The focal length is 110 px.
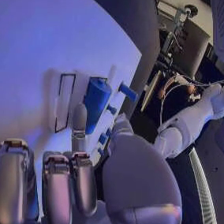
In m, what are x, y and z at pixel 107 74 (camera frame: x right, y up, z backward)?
(-0.006, 0.052, -0.181)

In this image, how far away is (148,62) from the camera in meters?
0.432

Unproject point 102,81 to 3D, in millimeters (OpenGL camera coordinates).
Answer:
(-11, 31, -130)

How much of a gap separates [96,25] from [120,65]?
102 millimetres

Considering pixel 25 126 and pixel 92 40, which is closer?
pixel 25 126

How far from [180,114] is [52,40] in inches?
17.30

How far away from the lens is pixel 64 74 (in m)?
0.088

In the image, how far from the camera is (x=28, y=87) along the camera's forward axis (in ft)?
0.234

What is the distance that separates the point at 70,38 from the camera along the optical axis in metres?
0.090

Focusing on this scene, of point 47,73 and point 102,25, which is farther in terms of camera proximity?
point 102,25

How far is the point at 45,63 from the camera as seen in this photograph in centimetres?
7.8

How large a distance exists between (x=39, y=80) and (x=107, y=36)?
0.102 m

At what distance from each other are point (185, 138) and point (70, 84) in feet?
1.347

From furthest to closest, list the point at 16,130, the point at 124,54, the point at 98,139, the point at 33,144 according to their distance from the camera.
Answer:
the point at 98,139 > the point at 124,54 > the point at 33,144 > the point at 16,130

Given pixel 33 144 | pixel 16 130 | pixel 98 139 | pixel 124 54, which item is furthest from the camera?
pixel 98 139

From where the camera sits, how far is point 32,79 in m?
0.072

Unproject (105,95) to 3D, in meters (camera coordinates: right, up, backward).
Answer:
(-0.007, 0.016, -0.122)

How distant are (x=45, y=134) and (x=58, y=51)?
0.077 meters

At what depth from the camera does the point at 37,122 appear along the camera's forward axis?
92mm

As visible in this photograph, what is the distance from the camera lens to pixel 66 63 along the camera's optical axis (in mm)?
98

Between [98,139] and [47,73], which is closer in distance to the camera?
[47,73]

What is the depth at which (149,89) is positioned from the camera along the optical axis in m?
1.586
